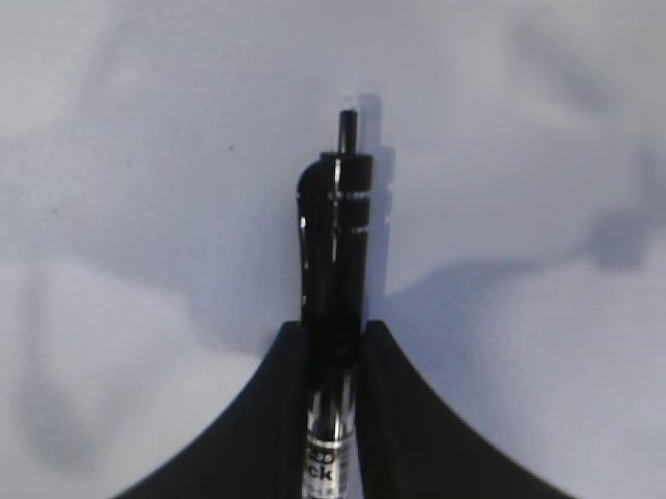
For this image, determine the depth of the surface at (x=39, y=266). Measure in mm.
122 mm
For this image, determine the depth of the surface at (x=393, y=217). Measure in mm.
115 mm
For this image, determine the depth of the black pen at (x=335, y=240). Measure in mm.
107 mm
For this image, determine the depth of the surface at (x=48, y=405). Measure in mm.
130 mm
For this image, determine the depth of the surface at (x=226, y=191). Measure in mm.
115 mm
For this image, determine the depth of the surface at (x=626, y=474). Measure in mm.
128 mm
